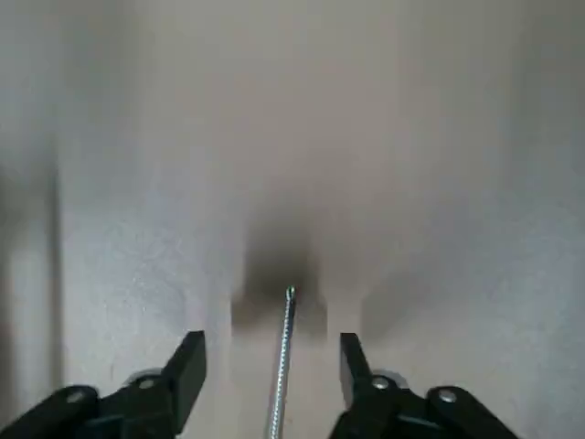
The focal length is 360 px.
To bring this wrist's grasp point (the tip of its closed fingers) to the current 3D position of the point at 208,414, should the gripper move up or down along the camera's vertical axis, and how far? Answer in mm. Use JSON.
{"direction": "down", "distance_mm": 46}

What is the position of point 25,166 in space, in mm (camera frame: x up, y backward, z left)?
(26, -172, 131)

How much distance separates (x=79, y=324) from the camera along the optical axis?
0.181 meters

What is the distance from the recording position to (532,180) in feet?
0.506

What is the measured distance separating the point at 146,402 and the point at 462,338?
139 millimetres

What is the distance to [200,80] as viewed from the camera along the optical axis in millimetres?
160

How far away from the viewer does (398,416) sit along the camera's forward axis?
9.1 cm

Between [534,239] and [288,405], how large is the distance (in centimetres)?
14.1

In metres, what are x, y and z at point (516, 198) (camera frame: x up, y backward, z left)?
(0.010, -0.156, -0.099)

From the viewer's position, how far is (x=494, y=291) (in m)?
0.162

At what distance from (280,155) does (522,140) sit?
106mm

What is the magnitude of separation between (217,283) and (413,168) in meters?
0.106

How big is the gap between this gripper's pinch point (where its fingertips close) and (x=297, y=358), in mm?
25

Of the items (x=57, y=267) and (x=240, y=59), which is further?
(x=57, y=267)

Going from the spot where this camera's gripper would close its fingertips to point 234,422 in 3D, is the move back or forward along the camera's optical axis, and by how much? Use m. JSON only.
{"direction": "forward", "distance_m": 0.026}

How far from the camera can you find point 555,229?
156 mm

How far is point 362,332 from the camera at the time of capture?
169mm

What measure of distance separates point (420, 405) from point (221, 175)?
0.120 m

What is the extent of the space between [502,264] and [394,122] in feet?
0.267

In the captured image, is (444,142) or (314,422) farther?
(314,422)

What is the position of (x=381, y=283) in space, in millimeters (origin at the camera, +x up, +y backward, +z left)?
(-29, -165, -41)

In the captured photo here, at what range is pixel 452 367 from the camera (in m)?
0.168

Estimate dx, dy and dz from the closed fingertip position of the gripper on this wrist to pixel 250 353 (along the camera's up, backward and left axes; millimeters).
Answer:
(-11, -20, 13)

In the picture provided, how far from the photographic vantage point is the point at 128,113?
0.164 m
